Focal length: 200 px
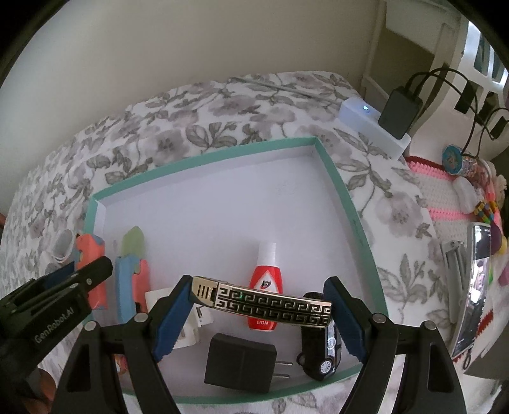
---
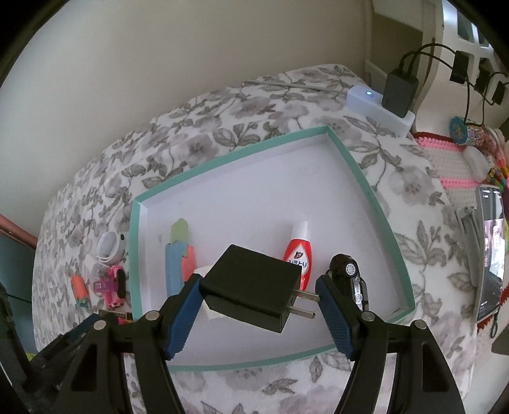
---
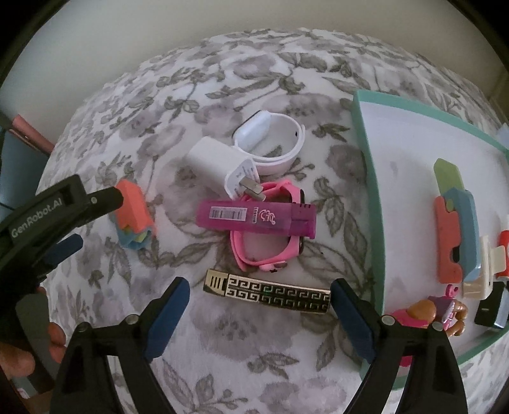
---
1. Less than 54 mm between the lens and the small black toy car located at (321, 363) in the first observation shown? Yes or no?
No.
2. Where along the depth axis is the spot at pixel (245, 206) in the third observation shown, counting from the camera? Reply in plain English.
Close to 121 mm.
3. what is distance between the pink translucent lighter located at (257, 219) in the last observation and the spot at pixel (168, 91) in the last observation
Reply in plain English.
Around 264 mm.
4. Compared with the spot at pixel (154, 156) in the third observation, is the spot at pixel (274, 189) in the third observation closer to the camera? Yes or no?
Yes.
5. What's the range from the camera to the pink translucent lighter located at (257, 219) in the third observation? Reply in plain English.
It's 116 mm away.
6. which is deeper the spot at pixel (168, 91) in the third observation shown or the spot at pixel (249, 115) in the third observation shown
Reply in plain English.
The spot at pixel (168, 91) in the third observation shown, I'd say.
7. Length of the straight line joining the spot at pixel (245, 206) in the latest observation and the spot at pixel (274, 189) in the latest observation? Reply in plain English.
They're about 26 mm apart.
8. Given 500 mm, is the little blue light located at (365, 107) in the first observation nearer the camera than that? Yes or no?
Yes.
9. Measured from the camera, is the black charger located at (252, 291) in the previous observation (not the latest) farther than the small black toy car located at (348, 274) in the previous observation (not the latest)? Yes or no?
No.
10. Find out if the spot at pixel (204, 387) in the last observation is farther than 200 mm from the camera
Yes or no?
No.
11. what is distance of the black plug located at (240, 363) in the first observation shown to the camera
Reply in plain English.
It's roughly 119 mm from the lens.
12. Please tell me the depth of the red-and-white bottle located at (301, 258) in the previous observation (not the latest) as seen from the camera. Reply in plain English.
Roughly 172 mm.
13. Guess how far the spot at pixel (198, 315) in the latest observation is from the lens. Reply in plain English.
134 mm from the camera.
